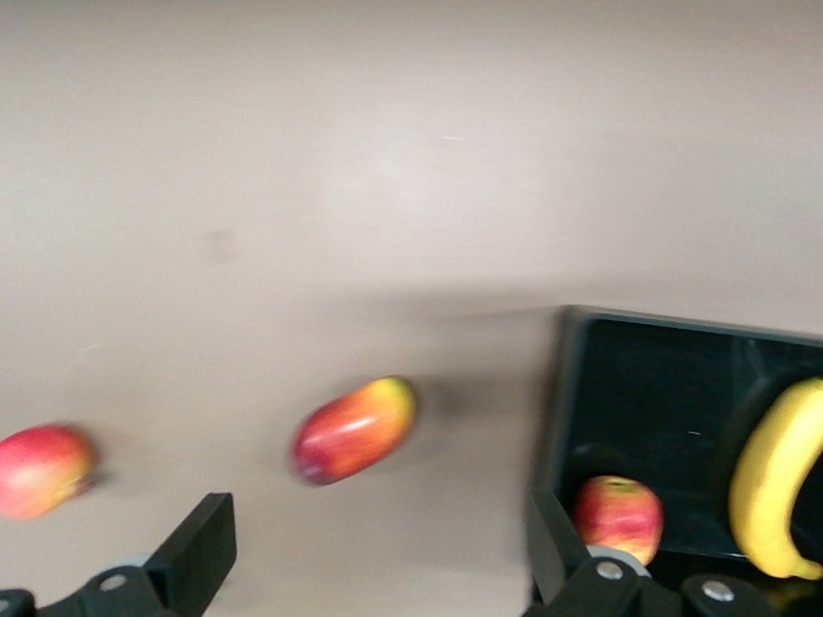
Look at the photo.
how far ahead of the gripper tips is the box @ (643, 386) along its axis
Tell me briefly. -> About 28cm, forward only.
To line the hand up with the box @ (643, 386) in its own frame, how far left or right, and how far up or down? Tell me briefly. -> The gripper should go 21cm to the right and 3cm down.
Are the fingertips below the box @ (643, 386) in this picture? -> Yes.
